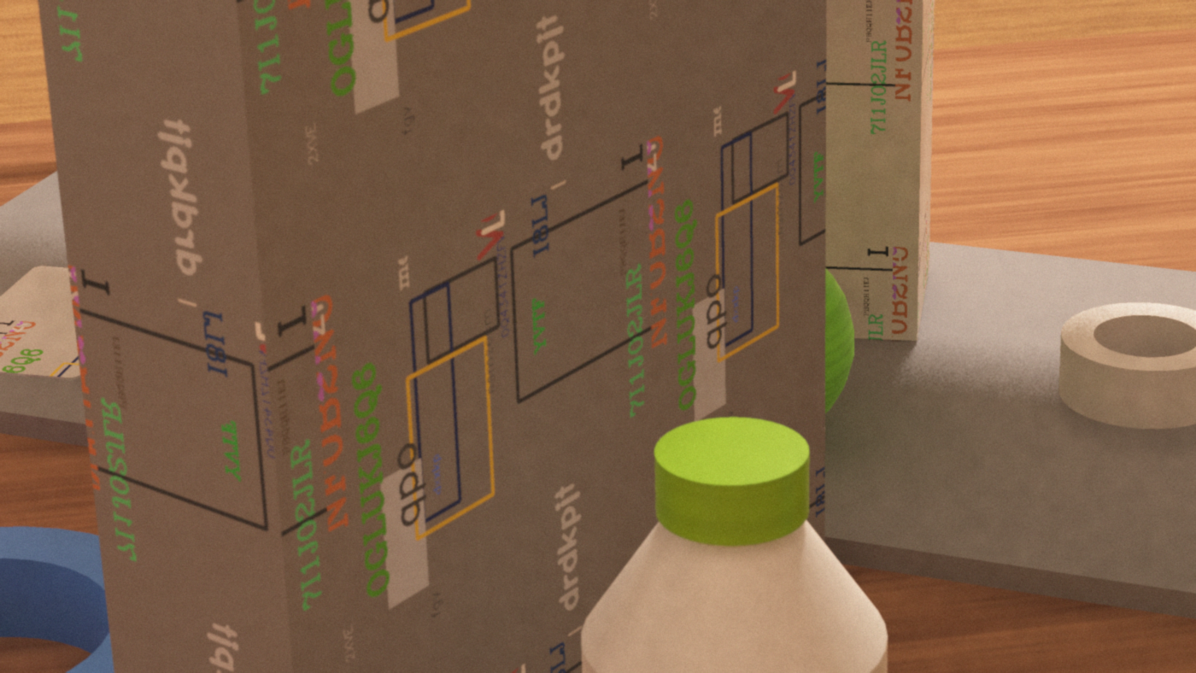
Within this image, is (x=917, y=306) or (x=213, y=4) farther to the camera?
(x=917, y=306)

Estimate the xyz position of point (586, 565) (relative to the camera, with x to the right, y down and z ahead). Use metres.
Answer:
(-0.003, 0.054, 0.657)

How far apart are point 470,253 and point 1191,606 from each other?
0.837 ft

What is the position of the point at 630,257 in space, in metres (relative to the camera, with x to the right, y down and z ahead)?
(0.007, -0.018, 0.643)

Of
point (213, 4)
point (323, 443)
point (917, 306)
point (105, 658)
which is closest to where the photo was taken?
point (213, 4)

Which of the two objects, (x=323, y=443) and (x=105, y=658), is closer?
(x=323, y=443)

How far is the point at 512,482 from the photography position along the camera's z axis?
2.053ft

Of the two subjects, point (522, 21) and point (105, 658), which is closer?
point (522, 21)

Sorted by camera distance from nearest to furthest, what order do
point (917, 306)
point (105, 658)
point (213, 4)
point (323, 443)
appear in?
point (213, 4), point (323, 443), point (105, 658), point (917, 306)

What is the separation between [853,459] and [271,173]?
1.057ft

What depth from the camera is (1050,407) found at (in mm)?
851

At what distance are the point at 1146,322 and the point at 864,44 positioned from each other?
12.2 cm

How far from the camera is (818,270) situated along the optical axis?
2.333ft

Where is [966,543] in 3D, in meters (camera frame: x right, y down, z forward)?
(0.101, 0.057, 0.773)

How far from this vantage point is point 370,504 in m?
0.59

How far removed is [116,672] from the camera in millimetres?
618

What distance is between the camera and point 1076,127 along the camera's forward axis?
1.10m

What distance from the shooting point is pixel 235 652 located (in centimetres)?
58.9

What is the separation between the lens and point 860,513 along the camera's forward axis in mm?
791

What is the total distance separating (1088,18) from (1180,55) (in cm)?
309.7

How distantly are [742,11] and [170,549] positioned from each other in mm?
185

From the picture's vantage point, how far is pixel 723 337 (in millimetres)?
682

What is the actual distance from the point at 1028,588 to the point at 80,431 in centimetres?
29.6
